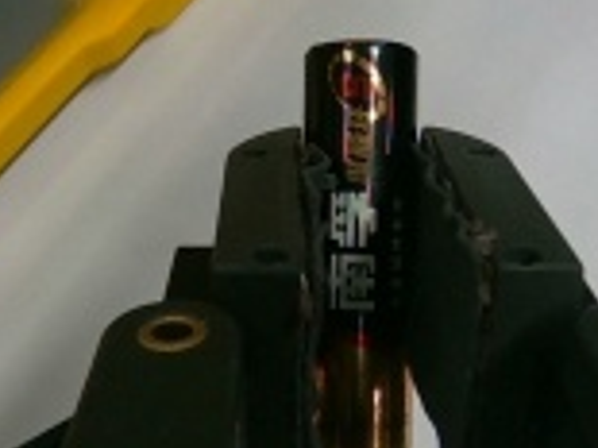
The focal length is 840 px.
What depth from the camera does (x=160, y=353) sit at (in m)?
0.07

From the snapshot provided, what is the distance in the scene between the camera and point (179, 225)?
0.26 m

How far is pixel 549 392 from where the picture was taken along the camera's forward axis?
7.6 cm

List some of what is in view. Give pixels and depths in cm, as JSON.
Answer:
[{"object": "battery", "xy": [356, 241], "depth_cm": 9.3}]

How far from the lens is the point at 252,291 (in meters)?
0.07

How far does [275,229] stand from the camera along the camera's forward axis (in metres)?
0.08

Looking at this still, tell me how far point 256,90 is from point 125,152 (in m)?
0.05

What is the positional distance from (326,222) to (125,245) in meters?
0.17

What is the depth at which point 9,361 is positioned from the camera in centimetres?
24.1

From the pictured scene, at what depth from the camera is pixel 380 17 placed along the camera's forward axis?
299mm

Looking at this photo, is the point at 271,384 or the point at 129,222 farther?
the point at 129,222

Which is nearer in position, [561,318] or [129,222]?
[561,318]

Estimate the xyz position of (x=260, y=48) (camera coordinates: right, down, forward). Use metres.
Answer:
(-0.014, -0.062, 0.292)

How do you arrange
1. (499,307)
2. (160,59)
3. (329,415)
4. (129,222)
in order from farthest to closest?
1. (160,59)
2. (129,222)
3. (329,415)
4. (499,307)

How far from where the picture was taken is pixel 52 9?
0.25 metres

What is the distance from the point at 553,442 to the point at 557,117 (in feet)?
0.73

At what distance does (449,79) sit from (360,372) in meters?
0.21

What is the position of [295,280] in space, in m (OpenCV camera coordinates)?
(0.000, 0.005, 0.073)
